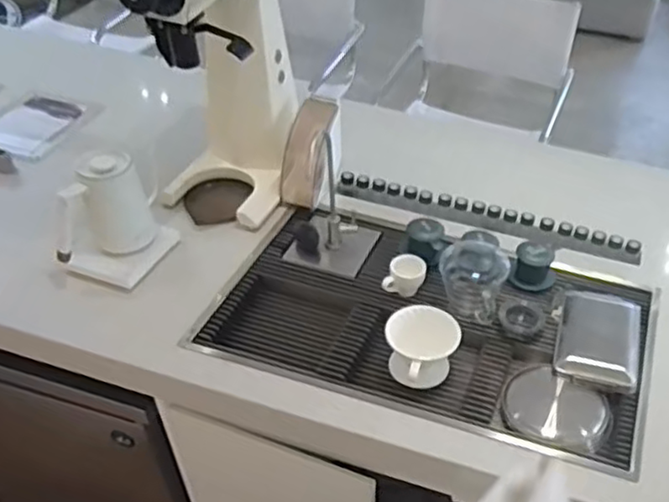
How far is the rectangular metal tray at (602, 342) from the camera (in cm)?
116.9
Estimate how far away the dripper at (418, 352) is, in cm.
110.4
